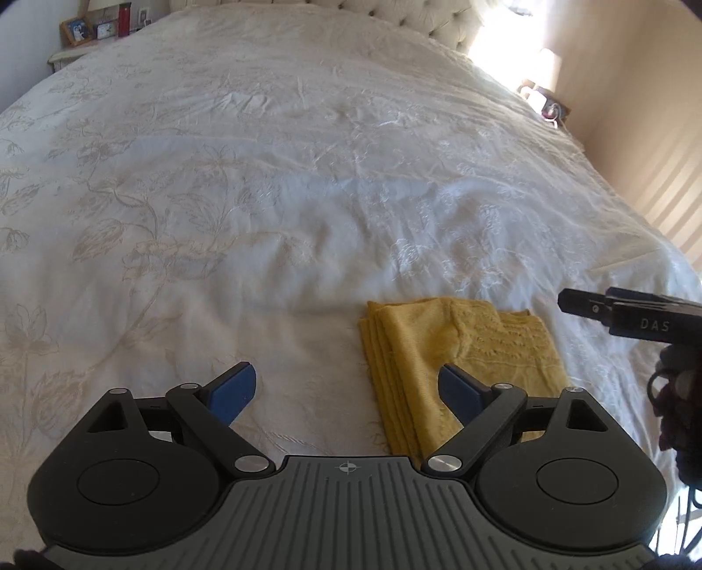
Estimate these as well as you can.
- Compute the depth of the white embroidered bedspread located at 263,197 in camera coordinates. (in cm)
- The camera is 33.9 cm from the white embroidered bedspread located at 263,197.
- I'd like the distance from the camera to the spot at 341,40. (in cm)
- I'd say 92.7 cm.
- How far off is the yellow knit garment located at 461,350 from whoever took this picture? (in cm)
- I'd say 27.6 cm.
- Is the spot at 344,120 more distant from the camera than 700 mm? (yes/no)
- no
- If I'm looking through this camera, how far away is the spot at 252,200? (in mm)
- Its depth is about 332 mm.
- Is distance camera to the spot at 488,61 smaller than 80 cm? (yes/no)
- no
